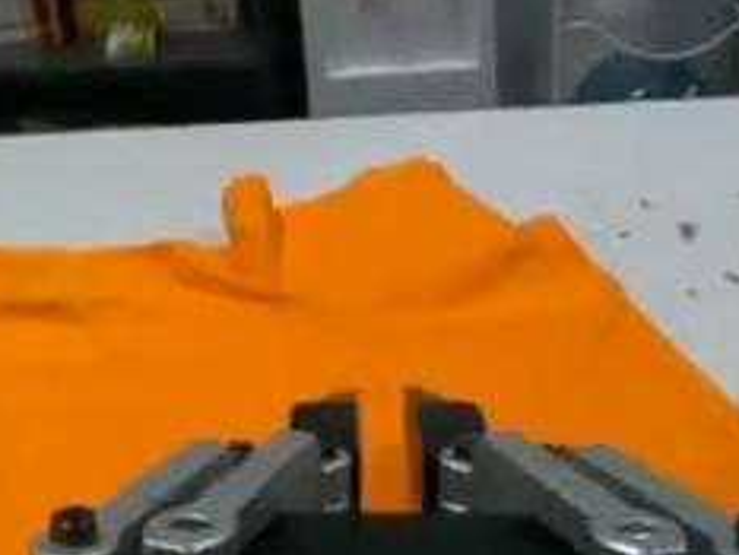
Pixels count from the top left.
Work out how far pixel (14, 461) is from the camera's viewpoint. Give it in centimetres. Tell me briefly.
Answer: The estimated depth of pixel (14, 461) from the camera is 38 centimetres.
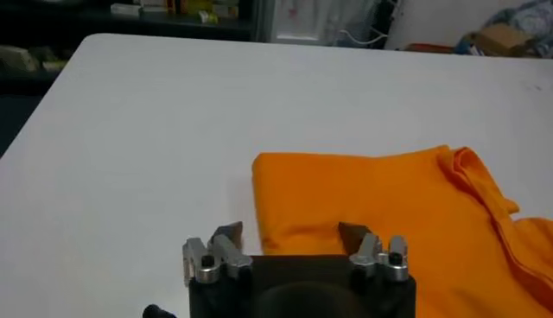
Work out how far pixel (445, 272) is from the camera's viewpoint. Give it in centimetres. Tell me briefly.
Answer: The estimated depth of pixel (445, 272) from the camera is 25 centimetres.
